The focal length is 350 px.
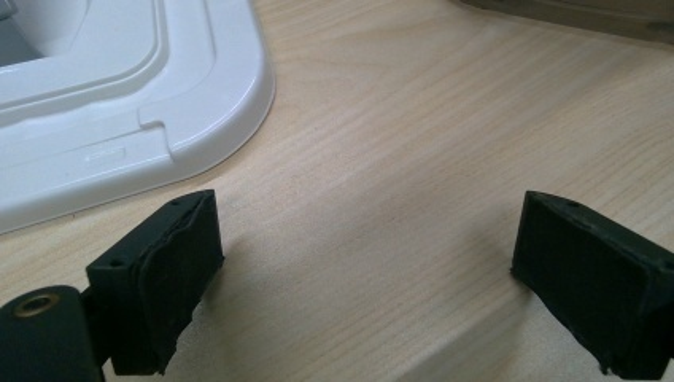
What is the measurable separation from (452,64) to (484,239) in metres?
0.074

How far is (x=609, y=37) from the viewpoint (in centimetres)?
14.6

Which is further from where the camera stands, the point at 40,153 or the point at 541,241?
the point at 40,153

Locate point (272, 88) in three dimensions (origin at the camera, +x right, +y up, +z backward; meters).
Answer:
(-0.024, 0.038, -0.129)

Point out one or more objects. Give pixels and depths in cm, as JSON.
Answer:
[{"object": "white lid", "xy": [120, 104], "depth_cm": 12.1}]

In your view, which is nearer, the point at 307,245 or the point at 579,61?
the point at 307,245

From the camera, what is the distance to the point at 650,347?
6.0cm

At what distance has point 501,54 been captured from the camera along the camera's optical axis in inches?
5.56

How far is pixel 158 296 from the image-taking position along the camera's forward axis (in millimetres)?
63

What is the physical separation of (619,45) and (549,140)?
2.58 inches

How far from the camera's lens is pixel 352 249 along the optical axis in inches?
4.08

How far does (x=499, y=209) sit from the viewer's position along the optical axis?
110mm

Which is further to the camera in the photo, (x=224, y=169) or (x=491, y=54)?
(x=491, y=54)

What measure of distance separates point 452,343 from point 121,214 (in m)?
0.106

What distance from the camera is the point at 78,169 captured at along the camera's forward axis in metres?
0.104

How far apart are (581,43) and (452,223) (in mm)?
105

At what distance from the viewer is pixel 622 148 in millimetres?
120

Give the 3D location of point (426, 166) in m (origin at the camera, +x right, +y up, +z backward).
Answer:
(0.030, 0.008, -0.117)
